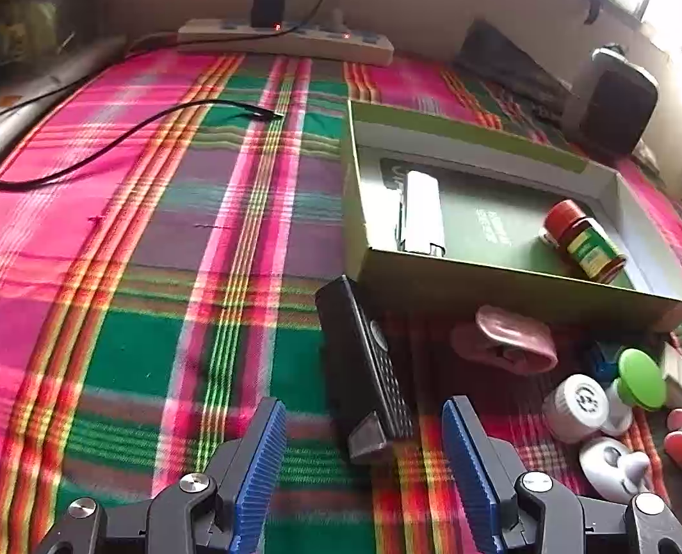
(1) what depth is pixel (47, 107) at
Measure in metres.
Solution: 0.270
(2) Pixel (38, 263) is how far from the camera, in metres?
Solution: 0.158
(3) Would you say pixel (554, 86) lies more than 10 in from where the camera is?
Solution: Yes
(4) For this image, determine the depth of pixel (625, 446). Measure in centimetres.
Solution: 14.6
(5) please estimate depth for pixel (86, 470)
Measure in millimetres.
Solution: 106
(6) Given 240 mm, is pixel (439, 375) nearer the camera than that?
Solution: Yes
